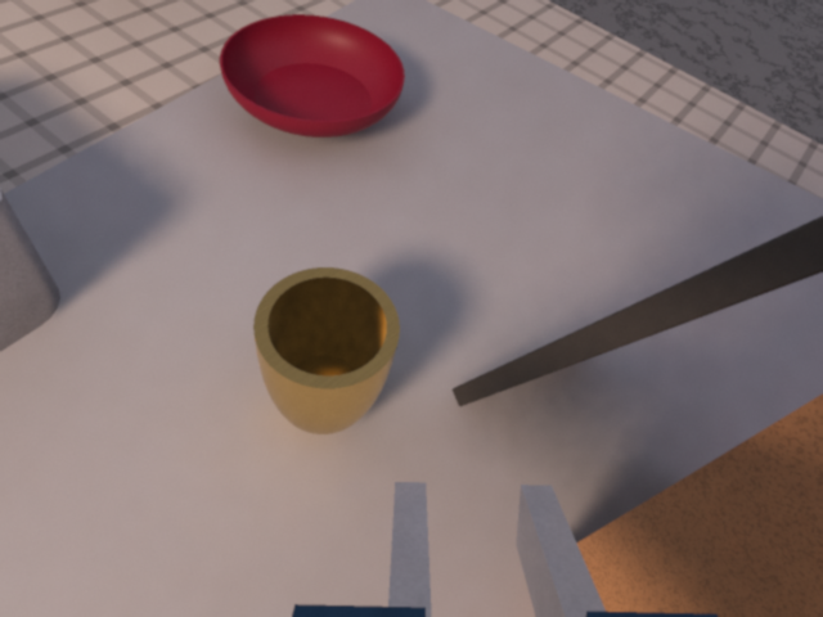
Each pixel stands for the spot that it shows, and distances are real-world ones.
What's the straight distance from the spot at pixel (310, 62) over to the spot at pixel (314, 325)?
19.8 cm.

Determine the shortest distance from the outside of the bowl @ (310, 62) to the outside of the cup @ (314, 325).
11.0 cm.

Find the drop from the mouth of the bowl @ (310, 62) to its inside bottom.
2.1 cm.

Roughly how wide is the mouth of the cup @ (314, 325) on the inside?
3.9 cm.

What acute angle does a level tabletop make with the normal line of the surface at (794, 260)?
0 deg.

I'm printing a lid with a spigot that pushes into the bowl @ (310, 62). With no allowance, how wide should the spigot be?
9.5 cm.

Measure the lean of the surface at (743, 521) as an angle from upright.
0 deg.

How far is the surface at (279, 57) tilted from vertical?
54 deg.

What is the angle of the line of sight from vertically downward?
36 deg.

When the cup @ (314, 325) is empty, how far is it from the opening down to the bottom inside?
4.6 cm.

